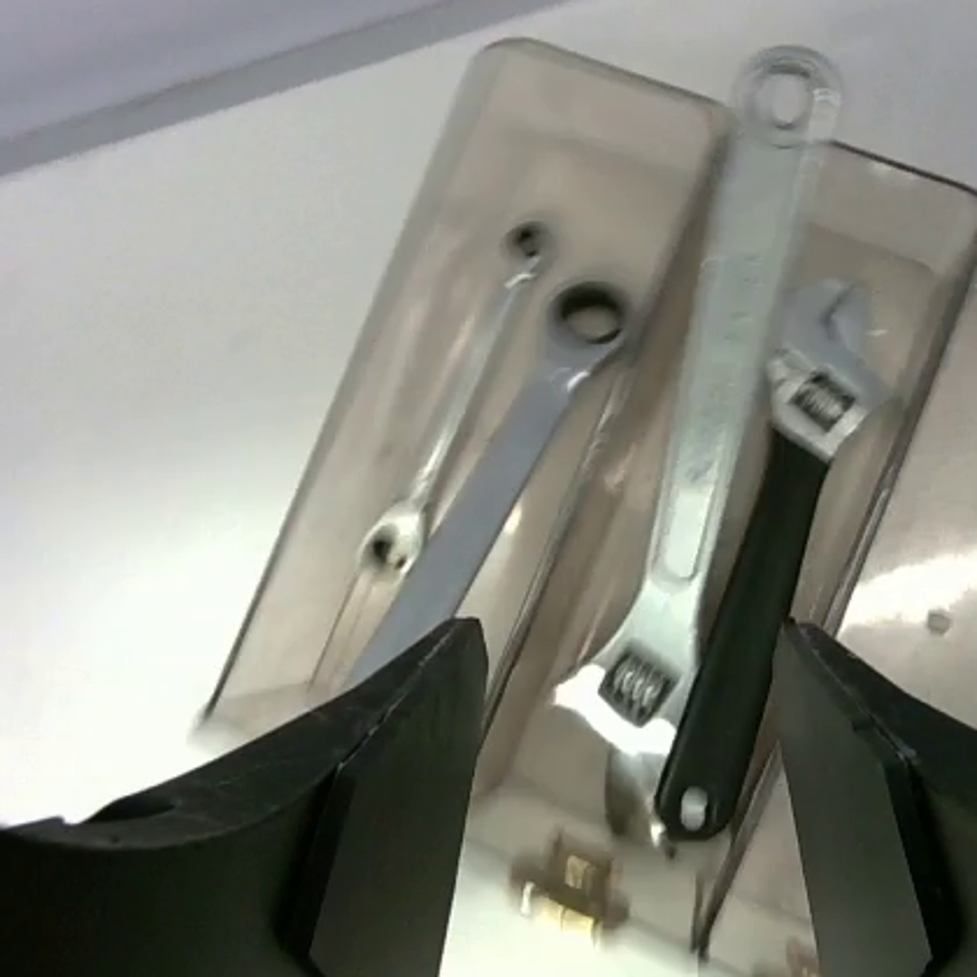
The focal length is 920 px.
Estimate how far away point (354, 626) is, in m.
0.329
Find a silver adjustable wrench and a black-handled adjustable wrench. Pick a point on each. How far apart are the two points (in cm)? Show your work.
Silver adjustable wrench: at (715, 424), depth ≈ 27.6 cm
Black-handled adjustable wrench: at (761, 589), depth ≈ 29.1 cm
Offset across the image ≈ 5.3 cm
Depth offset = 29.1 − 27.6 = 1.5 cm
Straight-line distance = √(offset across the image² + depth offset²) = √(5.3² + 1.5²) = 5.5 cm
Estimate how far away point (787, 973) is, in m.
0.283
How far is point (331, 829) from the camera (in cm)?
7.8
